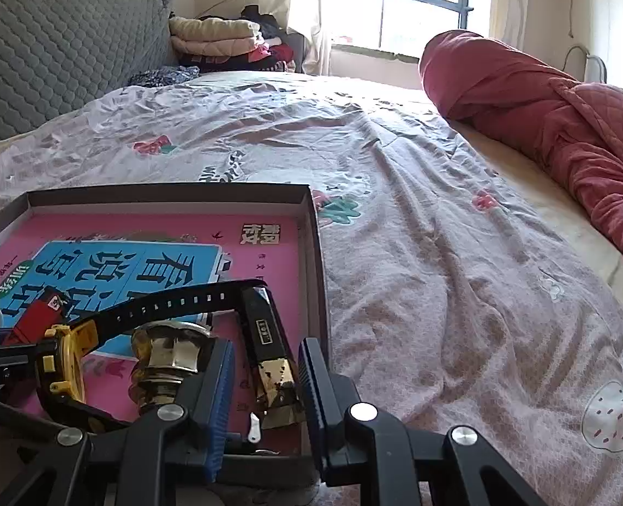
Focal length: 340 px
Depth ordering question: the spot at pixel <275, 341> in front of the spot at pixel <549, 170> relative to the camera? Yep.
For this image, determine the depth of the spot at pixel <339, 184>. A rough figure will do. 0.39 meters.
What's the 3D distance the spot at pixel <194, 421> to the spot at pixel <339, 184>? A rough figure will do. 0.35 meters.
How far is the spot at pixel <374, 184> to the spot at pixel <309, 120>? A rough figure will do. 0.25 meters.
Is the spot at pixel <309, 120> nearer than 0.89 meters to the camera or not? Yep.
Which would the camera see as farther away: the spot at pixel <374, 184> or the spot at pixel <194, 421>? The spot at pixel <374, 184>.
